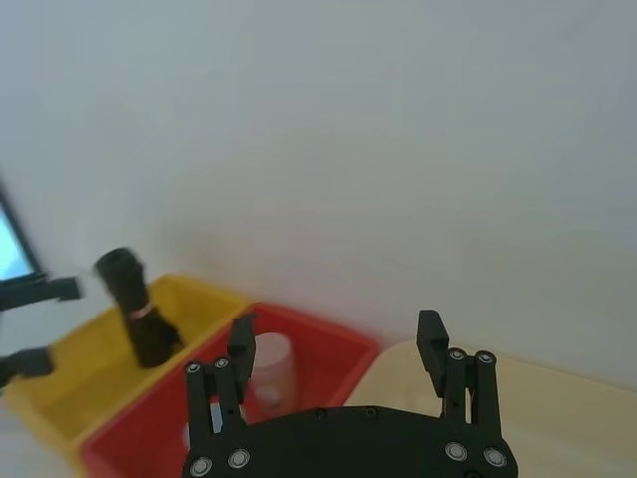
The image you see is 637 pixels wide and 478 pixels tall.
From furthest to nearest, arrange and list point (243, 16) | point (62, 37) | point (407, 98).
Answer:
1. point (62, 37)
2. point (243, 16)
3. point (407, 98)

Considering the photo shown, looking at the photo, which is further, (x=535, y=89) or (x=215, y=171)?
(x=215, y=171)

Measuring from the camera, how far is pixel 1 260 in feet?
2.95

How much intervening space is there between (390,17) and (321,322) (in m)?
0.31

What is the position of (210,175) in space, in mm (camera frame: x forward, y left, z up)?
(475, 133, 77)

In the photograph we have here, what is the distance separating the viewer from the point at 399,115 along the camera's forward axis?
12.76 inches

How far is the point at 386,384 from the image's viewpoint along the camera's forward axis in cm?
39.4

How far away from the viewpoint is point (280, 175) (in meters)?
0.42

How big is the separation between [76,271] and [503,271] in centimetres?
81.4

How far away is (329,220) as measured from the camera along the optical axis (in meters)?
0.41

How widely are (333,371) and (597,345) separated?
26.4 cm

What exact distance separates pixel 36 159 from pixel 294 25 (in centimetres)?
58.7

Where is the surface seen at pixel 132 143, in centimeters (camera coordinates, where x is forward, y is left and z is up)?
(52.5, 25.3, 12.9)

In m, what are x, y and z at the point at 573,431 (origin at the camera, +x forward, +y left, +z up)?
(0.329, -0.216, -0.164)

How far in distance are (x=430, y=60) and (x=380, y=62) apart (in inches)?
1.60

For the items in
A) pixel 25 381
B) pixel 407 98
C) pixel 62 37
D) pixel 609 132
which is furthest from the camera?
pixel 62 37

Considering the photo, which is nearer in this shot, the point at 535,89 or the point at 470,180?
the point at 535,89

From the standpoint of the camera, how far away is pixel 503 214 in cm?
31.0

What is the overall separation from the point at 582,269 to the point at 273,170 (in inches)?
11.66

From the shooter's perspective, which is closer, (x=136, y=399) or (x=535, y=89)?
(x=535, y=89)

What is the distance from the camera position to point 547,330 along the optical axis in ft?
1.08

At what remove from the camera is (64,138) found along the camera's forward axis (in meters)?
0.60

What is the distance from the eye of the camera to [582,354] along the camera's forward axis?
326 millimetres
